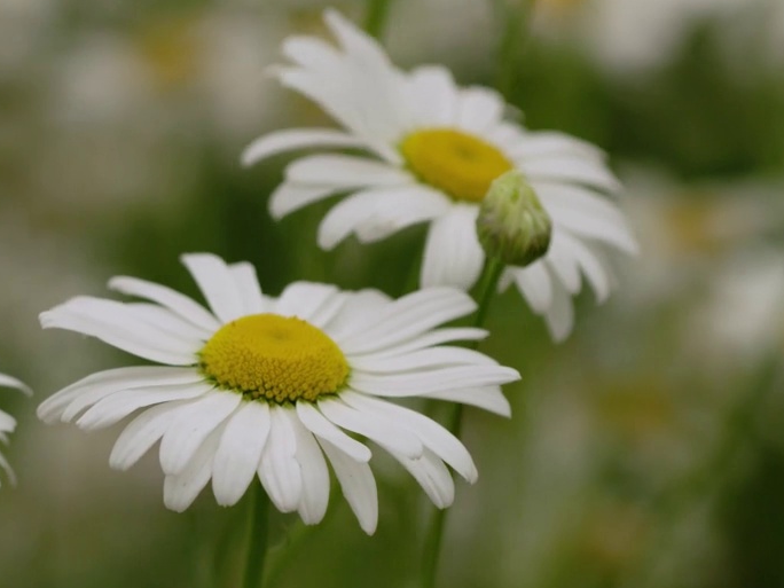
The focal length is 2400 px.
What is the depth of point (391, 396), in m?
0.257
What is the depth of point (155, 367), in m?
0.261
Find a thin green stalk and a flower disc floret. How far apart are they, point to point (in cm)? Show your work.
Thin green stalk: pixel (439, 516), depth ≈ 26.0 cm
Flower disc floret: pixel (275, 359), depth ≈ 25.9 cm
Difference in the image plane ≈ 2.5 cm
Depth difference = 26.0 - 25.9 = 0.1 cm
Total distance = √(difference in the image plane² + depth difference²) = √(2.5² + 0.1²) = 2.5 cm
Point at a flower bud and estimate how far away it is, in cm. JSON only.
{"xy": [512, 222], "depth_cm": 26.1}
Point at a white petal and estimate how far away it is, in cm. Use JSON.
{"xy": [430, 381], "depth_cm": 25.9}
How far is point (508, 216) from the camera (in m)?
0.262
